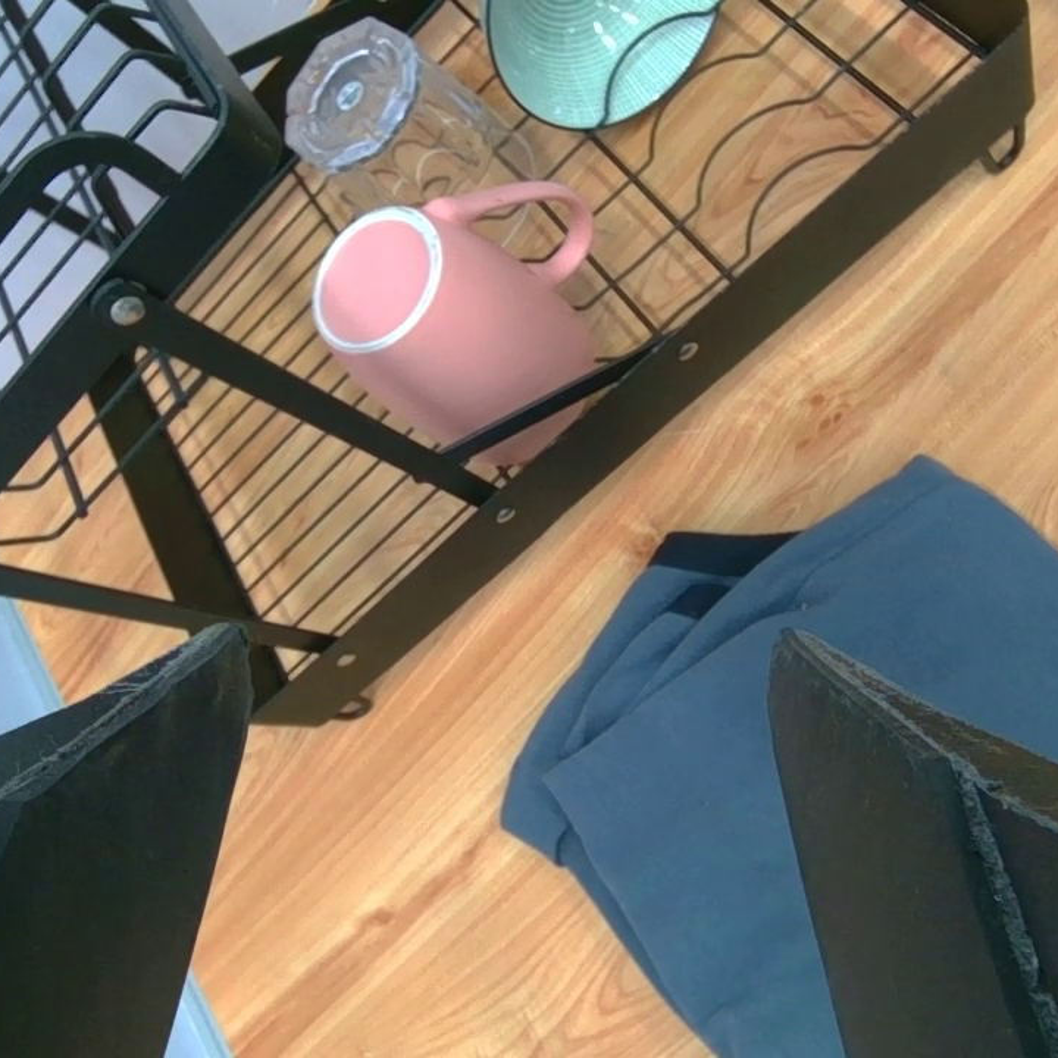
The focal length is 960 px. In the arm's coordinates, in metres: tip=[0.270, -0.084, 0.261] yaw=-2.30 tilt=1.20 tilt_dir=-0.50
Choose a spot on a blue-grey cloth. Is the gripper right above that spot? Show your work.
Blue-grey cloth: pixel (920, 578)
Spot straight below the gripper: (847, 739)
Gap right in the image ≈ 0.036 m
Gap up in the image ≈ 0.051 m
Image right, in the arm's axes = (cos(yaw), sin(yaw)) = (cos(-2.30), sin(-2.30)) = (-0.666, -0.746)
Image up, in the arm's axes = (-sin(yaw), cos(yaw)) = (0.746, -0.666)
Move = gap right * image right + gap up * image up = 0.036 * (-0.666, -0.746) + 0.051 * (0.746, -0.666) = (0.014, -0.061) m
New position = tip + move = (0.270, -0.084) + (0.014, -0.061) = (0.284, -0.145) m
Length of the move = sqrt(0.014^2 + (-0.061)^2) = 0.063 m
Lined up (within 0.02 m)? 0.063 >= 0.02, so no
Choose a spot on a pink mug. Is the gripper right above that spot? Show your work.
Pink mug: pixel (457, 335)
Spot straight below the gripper: (847, 739)
Gap right in the image ≈ -0.101 m
Gap up in the image ≈ 0.139 m
Image right, in the arm's axes = (cos(yaw), sin(yaw)) = (cos(-2.30), sin(-2.30)) = (-0.666, -0.746)
Image up, in the arm's axes = (-sin(yaw), cos(yaw)) = (0.746, -0.666)
Move = gap right * image right + gap up * image up = -0.101 * (-0.666, -0.746) + 0.139 * (0.746, -0.666) = (0.171, -0.017) m
New position = tip + move = (0.270, -0.084) + (0.171, -0.017) = (0.441, -0.101) m
Length of the move = sqrt(0.171^2 + (-0.017)^2) = 0.172 m
Lined up (within 0.02 m)? 0.172 >= 0.02, so no
